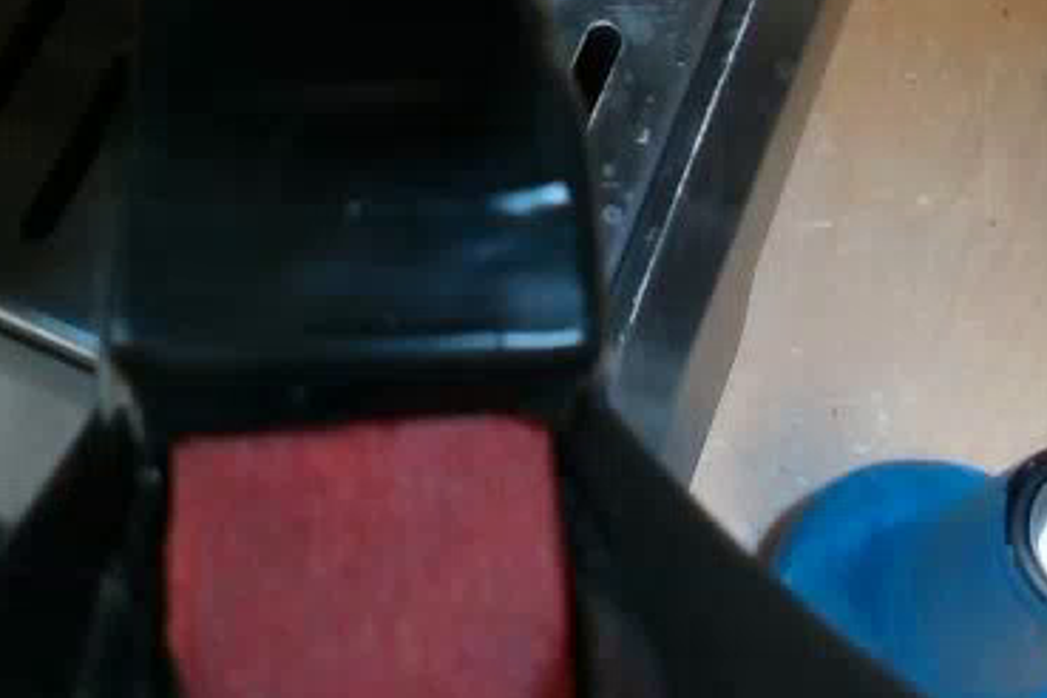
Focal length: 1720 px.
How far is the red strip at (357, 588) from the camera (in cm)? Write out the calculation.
Real size ≈ 2.0 cm
Edge pixels: (169, 595), (566, 581)
Size in the image = sqrt((566 - 169)^2 + (595 - 581)^2) = 397 px
Depth = focal length * real size / size in the image = 1720 * 2.0 / 397 = 8.7 cm
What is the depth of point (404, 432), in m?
0.087
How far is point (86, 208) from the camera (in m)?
0.249
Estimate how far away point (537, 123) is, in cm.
9.1
